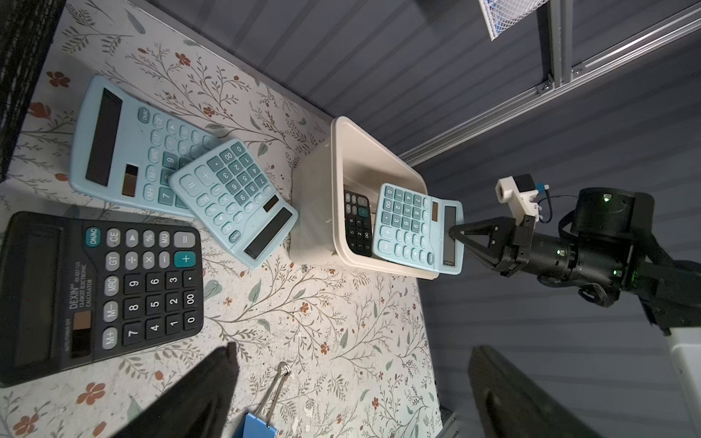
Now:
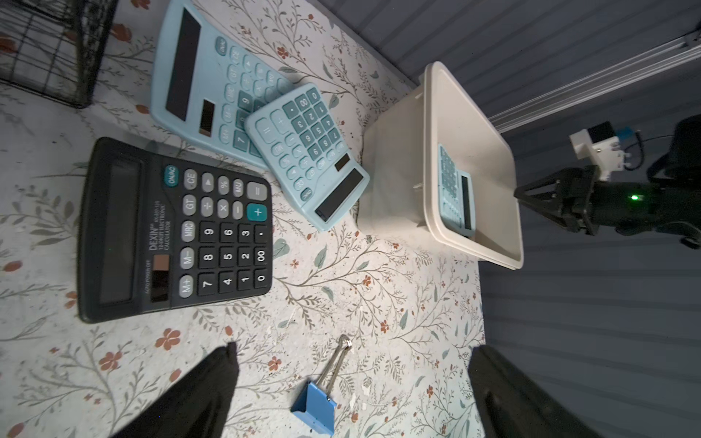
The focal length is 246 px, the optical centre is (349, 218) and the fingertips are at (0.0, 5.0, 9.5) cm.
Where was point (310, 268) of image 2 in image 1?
[244, 304]
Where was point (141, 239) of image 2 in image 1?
[60, 299]
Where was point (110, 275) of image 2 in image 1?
[26, 339]
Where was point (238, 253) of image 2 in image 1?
[165, 299]
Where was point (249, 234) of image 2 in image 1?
[177, 280]
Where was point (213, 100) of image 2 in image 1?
[136, 164]
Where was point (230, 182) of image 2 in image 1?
[156, 235]
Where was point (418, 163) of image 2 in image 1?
[329, 201]
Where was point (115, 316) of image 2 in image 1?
[32, 377]
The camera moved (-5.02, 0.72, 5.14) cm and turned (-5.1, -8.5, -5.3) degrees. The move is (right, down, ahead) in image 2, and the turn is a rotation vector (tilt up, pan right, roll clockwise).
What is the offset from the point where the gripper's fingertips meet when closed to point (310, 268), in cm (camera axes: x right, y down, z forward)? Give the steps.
In image 1: (244, 304)
Lens distortion: small
Without the rotation = (244, 304) rotated by (5.1, 8.5, 5.3) degrees = (281, 269)
Parallax in x = 281 - 310 = -29 px
Pixels from centre = 281 - 349 = -68 px
Depth = (focal length * move right - pixels from centre * move ahead) / parallax = (246 * (-5.02) - (-68) * 5.14) / (-29) = (-1234.92 - (-349.52)) / (-29) = -885.4 / (-29) = 30.5 cm
Right of the camera: about -4.9 cm
Down from the camera: about 5.8 cm
From the fingertips = (right, down, depth) - fingertips = (-4.9, 5.8, 30.5) - (0.0, 5.0, 9.5) = (-4.9, 0.8, 21.0) cm
Would the fingertips close on that exact spot? no
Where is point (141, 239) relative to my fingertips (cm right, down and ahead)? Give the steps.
In image 1: (60, 299)
Lens distortion: small
Without the rotation = (60, 299) rotated by (5.1, 8.5, 5.3) degrees = (134, 245)
Parallax in x = 134 - 141 = -7 px, too small to triangulate
Estimated depth: about 18.5 cm
Right of the camera: about -15.7 cm
Down from the camera: about 1.4 cm
From the fingertips = (right, down, depth) - fingertips = (-15.7, 1.4, 18.5) - (0.0, 5.0, 9.5) = (-15.7, -3.6, 9.0) cm
Would the fingertips close on that exact spot? no
